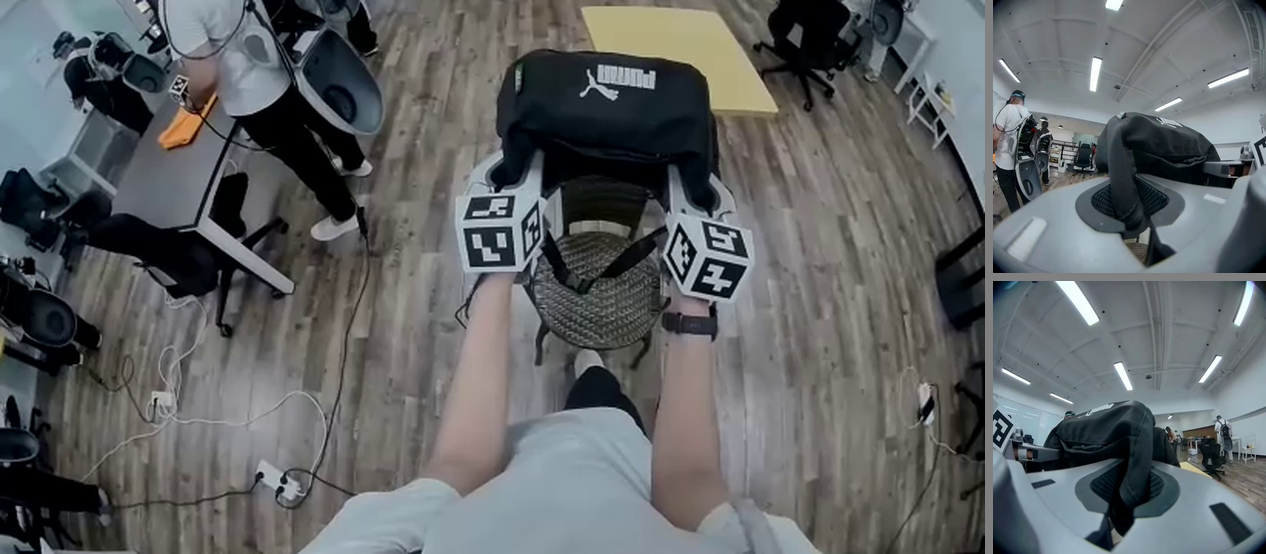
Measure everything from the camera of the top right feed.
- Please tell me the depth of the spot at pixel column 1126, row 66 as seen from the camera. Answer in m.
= 2.05
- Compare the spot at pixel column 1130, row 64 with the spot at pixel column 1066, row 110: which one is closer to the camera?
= spot at pixel column 1130, row 64
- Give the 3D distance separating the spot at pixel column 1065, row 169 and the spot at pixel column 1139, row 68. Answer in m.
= 4.40
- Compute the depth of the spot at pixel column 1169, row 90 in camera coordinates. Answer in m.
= 2.69
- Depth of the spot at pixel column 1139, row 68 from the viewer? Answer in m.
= 2.09
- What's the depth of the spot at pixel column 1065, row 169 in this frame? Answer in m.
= 2.46
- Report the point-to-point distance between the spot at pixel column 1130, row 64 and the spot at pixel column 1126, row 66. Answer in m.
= 0.14
